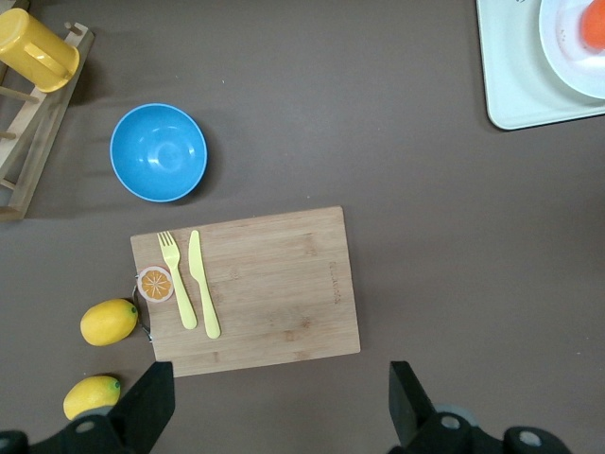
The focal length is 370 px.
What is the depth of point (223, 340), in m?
0.58
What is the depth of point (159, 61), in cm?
54.0
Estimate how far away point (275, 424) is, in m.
0.61
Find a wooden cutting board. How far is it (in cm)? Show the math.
Location: (278, 270)
Edges: (147, 307), (350, 279)
Apparent size = √((350 - 147)² + (307 - 279)²) = 205 px
Real size ≈ 32.2 cm
Depth = focal length · real size / apparent size = 370 · 32.2 / 205 = 58.1 cm
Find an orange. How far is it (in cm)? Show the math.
Location: (154, 283)
Edges: (155, 266), (155, 302)
Apparent size = 302 - 266 = 36 px
Real size ≈ 5.7 cm
Depth = focal length · real size / apparent size = 370 · 5.7 / 36 = 58.6 cm
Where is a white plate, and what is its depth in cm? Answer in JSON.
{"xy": [579, 63], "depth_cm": 54.0}
